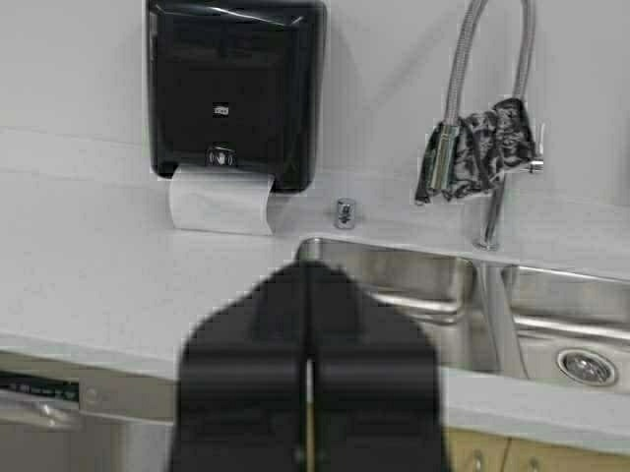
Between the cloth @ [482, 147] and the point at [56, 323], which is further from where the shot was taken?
cloth @ [482, 147]

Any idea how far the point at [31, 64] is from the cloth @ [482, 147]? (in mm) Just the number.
926

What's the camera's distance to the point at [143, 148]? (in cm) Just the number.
138

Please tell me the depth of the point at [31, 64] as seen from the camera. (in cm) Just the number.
134

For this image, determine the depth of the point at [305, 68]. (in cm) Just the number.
110

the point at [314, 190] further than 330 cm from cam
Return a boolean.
False

